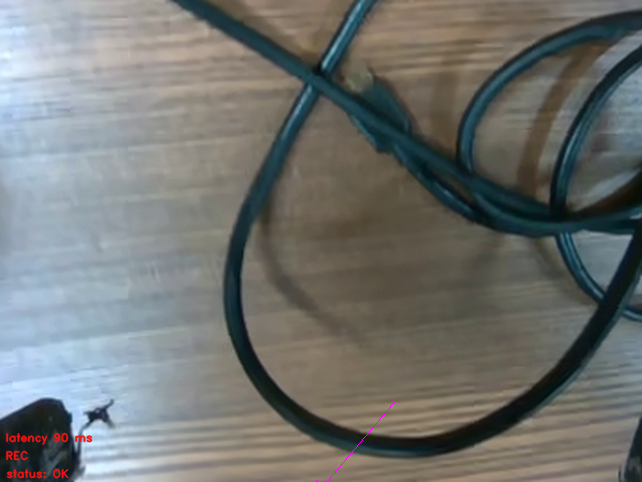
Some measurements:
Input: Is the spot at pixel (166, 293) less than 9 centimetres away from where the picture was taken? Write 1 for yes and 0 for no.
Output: 0
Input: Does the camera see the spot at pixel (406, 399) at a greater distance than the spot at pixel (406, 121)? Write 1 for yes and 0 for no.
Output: 1
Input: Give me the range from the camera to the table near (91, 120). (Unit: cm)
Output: The photo places the table near (91, 120) at a depth of 18.8 centimetres.
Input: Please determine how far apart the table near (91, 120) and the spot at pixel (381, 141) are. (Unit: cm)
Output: Measured point to point, the table near (91, 120) and the spot at pixel (381, 141) are 9.3 centimetres apart.
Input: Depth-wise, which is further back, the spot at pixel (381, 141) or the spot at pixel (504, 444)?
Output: Depth comparison of the spot at pixel (381, 141) and the spot at pixel (504, 444): the farther is the spot at pixel (504, 444).
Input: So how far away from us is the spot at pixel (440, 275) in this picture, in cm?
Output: The estimated depth of the spot at pixel (440, 275) from the camera is 21.5 centimetres.
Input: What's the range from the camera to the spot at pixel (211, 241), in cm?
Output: Seen from the camera, the spot at pixel (211, 241) lies at a depth of 20.4 centimetres.
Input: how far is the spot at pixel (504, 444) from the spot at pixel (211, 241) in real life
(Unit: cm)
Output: The spot at pixel (504, 444) lies at a distance from the spot at pixel (211, 241) of about 14.9 centimetres.
